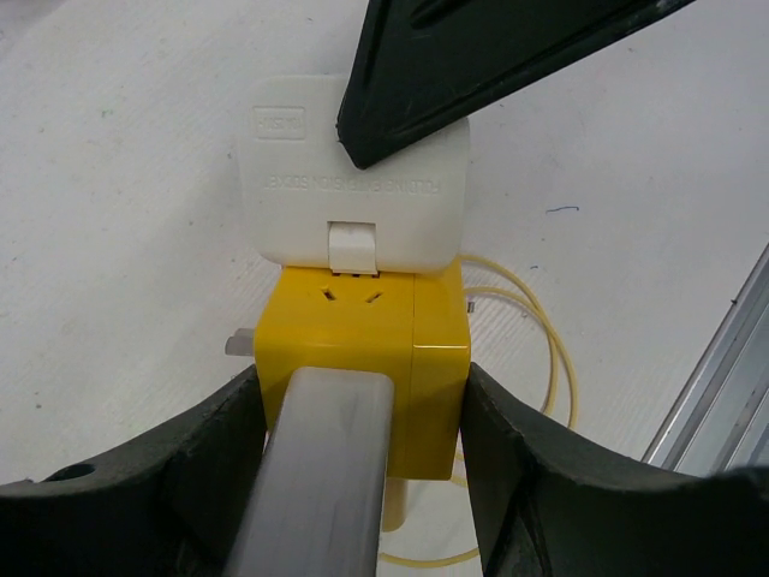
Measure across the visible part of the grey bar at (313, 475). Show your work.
Physical span: about 2.6 cm
Edge pixels: (260, 470), (384, 483)
Span in the image = sqrt((384 - 260)^2 + (483 - 470)^2) = 125 px
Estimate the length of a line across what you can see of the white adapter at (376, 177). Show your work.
Physical span: about 6.0 cm
Edge pixels: (239, 165), (465, 186)
Span in the image = sqrt((465 - 239)^2 + (186 - 165)^2) = 227 px
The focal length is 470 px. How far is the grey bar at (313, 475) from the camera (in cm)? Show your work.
Distance = focal length * physical span / span in the image = 470 * 2.6 / 125 = 9.8 cm
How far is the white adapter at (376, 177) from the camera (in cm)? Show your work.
Distance = focal length * physical span / span in the image = 470 * 6.0 / 227 = 12.4 cm
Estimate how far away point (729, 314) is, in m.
0.314
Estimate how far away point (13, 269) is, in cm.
23.8
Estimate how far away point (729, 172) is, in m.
0.331
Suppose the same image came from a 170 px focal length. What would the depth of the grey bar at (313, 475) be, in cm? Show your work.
Distance = focal length * physical span / span in the image = 170 * 2.6 / 125 = 3.5 cm
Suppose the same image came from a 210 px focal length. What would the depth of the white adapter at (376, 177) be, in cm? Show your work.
Distance = focal length * physical span / span in the image = 210 * 6.0 / 227 = 5.6 cm
